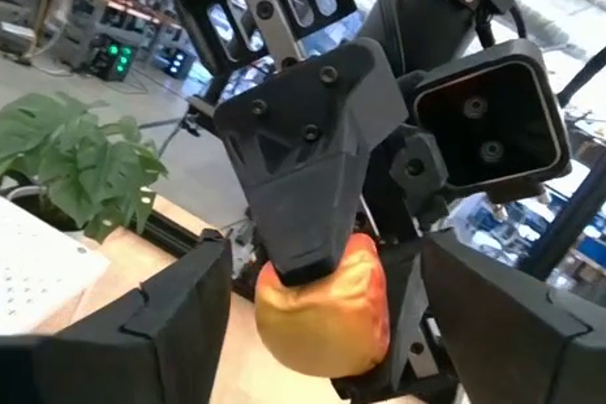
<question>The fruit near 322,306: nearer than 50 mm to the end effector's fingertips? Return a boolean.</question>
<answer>True</answer>
